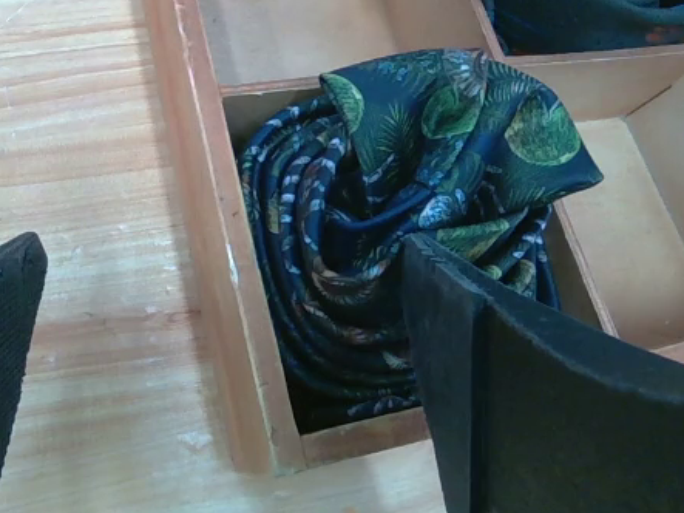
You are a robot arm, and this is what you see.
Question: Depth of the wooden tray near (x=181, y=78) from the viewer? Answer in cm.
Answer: Roughly 17.5 centimeters from the viewpoint.

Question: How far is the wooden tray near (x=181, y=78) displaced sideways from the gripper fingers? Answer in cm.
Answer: My estimate is 1.2 centimeters to the left.

